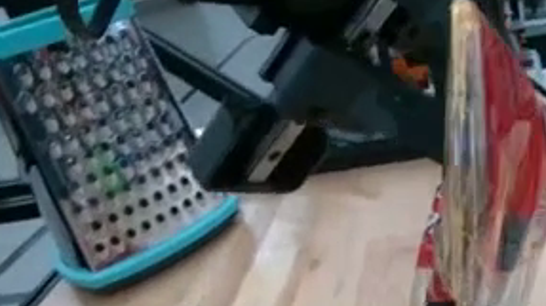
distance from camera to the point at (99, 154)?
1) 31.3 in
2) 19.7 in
2)
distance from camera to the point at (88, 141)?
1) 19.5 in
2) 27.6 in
1)
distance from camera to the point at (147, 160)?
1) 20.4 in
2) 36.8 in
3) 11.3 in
1)
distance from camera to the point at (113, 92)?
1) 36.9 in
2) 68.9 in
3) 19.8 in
3)
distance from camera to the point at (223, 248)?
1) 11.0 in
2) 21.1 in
2)
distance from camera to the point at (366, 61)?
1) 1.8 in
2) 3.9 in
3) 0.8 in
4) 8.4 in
4)
